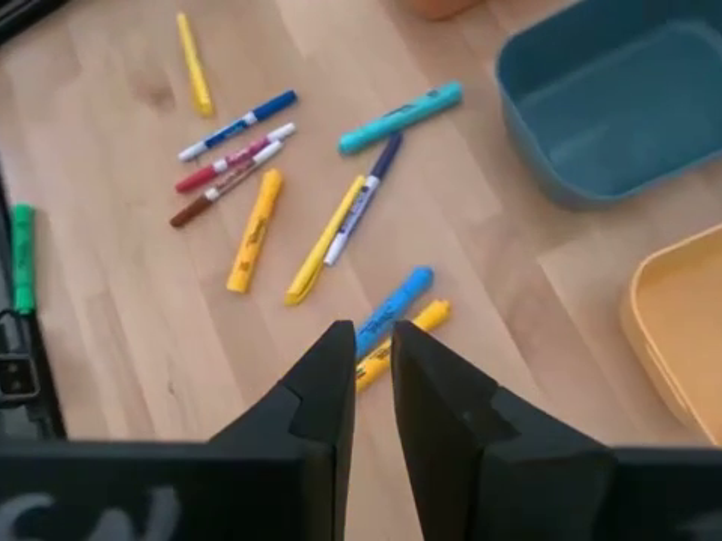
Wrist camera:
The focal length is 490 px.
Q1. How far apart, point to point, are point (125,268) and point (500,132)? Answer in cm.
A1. Roughly 38.6 centimeters.

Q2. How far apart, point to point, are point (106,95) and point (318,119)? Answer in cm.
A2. Roughly 26.2 centimeters.

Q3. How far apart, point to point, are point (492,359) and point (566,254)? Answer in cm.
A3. Roughly 10.5 centimeters.

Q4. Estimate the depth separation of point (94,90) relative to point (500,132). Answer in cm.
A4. Roughly 10.1 centimeters.

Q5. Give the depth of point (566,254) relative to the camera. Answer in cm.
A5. Roughly 40.8 centimeters.

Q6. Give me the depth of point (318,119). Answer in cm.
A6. Roughly 47.5 centimeters.

